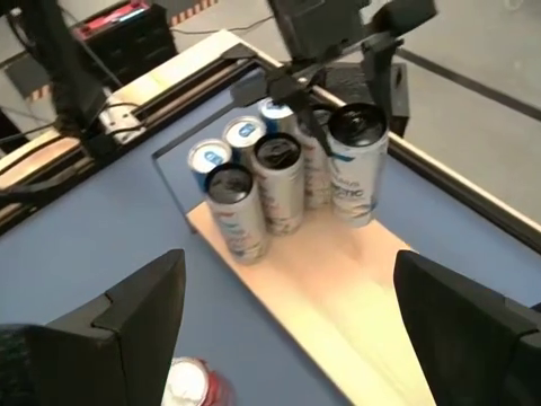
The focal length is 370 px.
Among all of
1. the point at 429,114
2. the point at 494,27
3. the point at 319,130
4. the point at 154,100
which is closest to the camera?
the point at 319,130

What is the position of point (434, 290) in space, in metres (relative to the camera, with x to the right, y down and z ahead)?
(0.038, 0.020, 0.085)

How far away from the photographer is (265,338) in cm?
48.9

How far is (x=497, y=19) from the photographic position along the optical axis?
86.16 inches

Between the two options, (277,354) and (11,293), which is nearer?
(277,354)

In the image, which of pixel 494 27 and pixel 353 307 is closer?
pixel 353 307

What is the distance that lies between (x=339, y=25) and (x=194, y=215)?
36.0cm

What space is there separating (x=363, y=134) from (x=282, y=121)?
144 mm

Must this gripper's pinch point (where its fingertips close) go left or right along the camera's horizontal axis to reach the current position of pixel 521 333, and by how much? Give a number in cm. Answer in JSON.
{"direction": "right", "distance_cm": 3.5}

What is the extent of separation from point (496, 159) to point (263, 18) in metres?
1.710

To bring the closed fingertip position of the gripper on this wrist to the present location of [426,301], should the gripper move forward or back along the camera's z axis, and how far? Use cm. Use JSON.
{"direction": "back", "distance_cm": 2.1}

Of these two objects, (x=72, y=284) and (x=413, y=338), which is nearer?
(x=413, y=338)

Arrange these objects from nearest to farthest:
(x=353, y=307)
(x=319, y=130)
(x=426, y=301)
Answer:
(x=426, y=301), (x=319, y=130), (x=353, y=307)

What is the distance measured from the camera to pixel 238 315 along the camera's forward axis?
51.0cm

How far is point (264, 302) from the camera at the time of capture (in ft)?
1.559

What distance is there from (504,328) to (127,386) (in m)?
0.069

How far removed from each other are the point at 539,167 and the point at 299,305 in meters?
1.591

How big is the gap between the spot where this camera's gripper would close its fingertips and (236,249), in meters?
0.364

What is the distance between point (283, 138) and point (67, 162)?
48.3cm

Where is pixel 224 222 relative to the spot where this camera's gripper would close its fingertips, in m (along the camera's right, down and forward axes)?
(-0.059, 0.003, 0.299)

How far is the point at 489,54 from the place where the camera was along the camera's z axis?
202.5cm

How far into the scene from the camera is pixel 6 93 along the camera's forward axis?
7.189ft

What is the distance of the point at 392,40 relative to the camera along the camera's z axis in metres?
0.315

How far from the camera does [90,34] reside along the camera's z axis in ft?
6.088

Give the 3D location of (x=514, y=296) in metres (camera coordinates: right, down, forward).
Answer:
(0.324, 0.124, 0.490)

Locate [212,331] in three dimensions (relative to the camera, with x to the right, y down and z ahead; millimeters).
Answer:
(-80, 176, 500)

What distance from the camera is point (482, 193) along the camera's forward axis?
567mm
